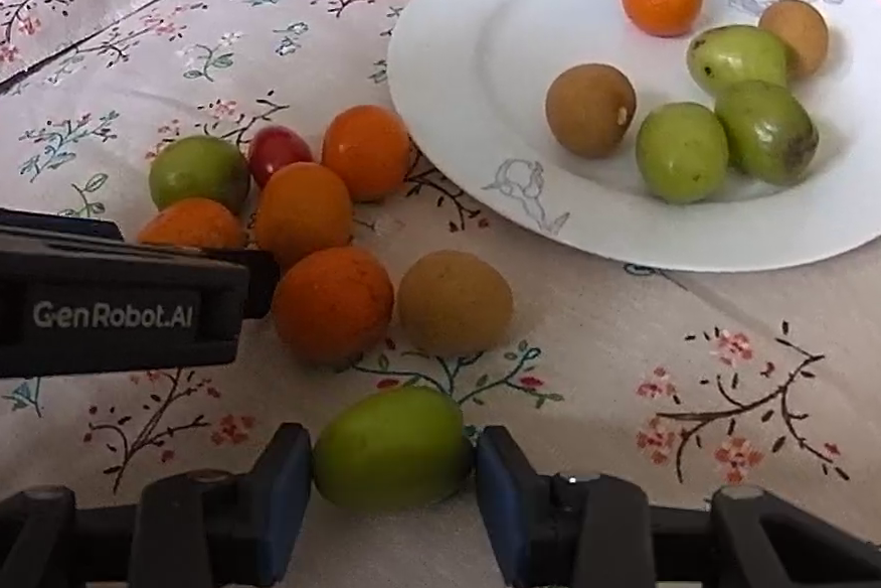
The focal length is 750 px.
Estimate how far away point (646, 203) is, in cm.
20.7
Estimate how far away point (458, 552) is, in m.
0.162
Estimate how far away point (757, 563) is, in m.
0.068
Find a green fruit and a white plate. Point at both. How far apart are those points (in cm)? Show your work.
Green fruit: pixel (389, 448), depth ~ 13.4 cm
White plate: pixel (481, 62), depth ~ 26.4 cm
Gap across the image ~ 11.2 cm
Depth gap = 26.4 - 13.4 = 13.0 cm
Distance = sqrt(gap across the image**2 + depth gap**2) = sqrt(11.2**2 + 13.0**2) = 17.2 cm
